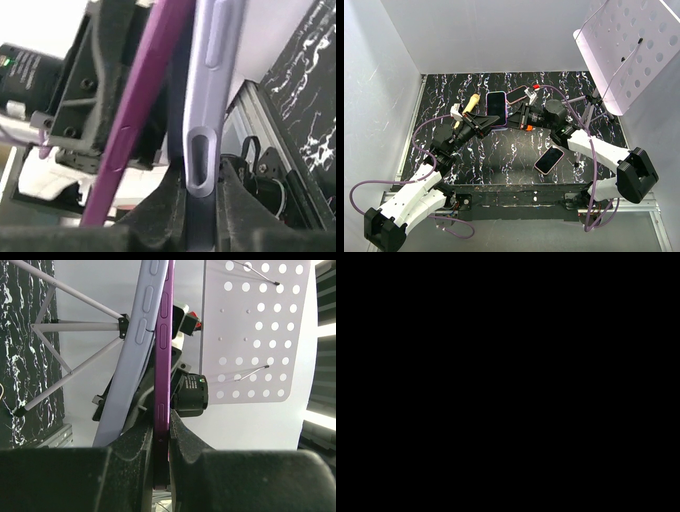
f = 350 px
- What is the depth value of the point at (42, 101)?
[A] 16.6 centimeters
[B] 75.0 centimeters
[C] 45.4 centimeters
[D] 27.5 centimeters
- [D]
- Camera distance of the case located at (220, 28)?
[A] 4.5 centimeters
[B] 2.3 centimeters
[C] 17.0 centimeters
[D] 8.8 centimeters
- [D]
- I need the actual distance from the point at (190, 145) to the case located at (220, 28), not the on-screen one.
[A] 7.2 centimeters
[B] 3.6 centimeters
- [B]
- Quick one: depth of the point at (280, 106)?
[A] 38.4 centimeters
[B] 95.1 centimeters
[C] 149.6 centimeters
[D] 60.5 centimeters
- [D]
- From this vantage point, how far off is the point at (321, 146)?
[A] 47.7 centimeters
[B] 70.4 centimeters
- [A]
- What's the straight distance from the point at (43, 159) over to the point at (321, 146)?
[A] 37.2 centimeters
[B] 23.4 centimeters
[C] 59.1 centimeters
[D] 14.7 centimeters
- [A]
- Depth estimate for the point at (43, 159), please.
[A] 29.4 centimeters
[B] 44.1 centimeters
- [B]
- Which is farther out, the point at (316, 243) or the point at (190, 145)?
[A] the point at (190, 145)
[B] the point at (316, 243)
- [A]
